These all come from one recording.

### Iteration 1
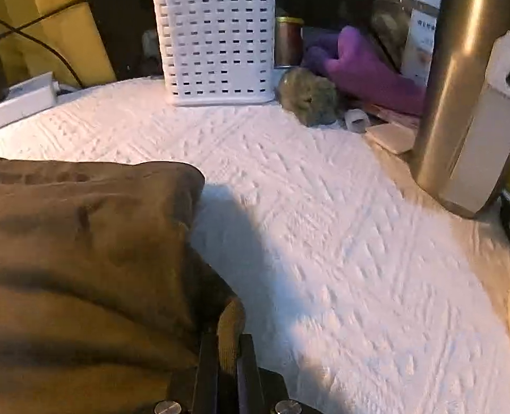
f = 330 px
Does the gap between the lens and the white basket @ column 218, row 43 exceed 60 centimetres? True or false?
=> False

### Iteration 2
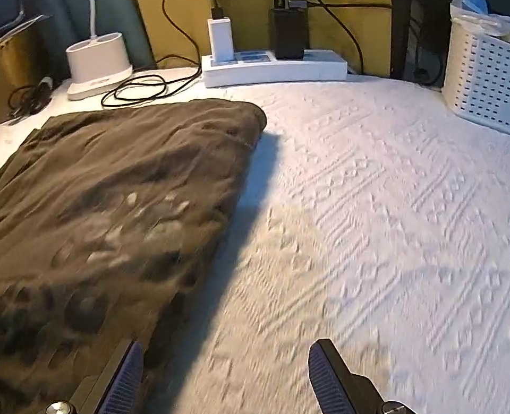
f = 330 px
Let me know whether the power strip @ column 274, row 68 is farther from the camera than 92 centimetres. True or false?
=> False

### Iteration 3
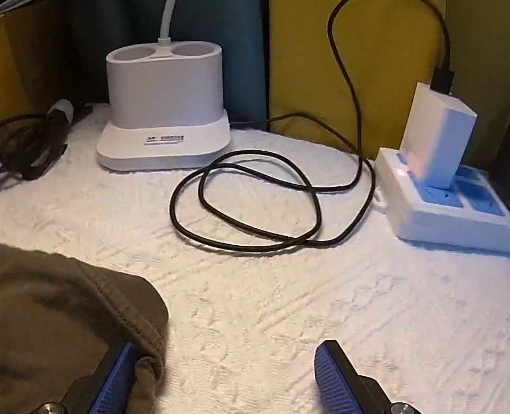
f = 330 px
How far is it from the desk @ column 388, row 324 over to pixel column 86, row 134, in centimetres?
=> 27.6
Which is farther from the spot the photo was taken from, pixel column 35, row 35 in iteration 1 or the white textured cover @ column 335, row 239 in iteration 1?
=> pixel column 35, row 35 in iteration 1
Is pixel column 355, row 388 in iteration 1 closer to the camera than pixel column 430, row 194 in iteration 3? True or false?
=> True
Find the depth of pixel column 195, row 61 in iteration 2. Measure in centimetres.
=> 46.9
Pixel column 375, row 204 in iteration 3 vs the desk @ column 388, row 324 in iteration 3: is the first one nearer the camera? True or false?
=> False
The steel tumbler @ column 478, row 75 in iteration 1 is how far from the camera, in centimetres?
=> 12.7
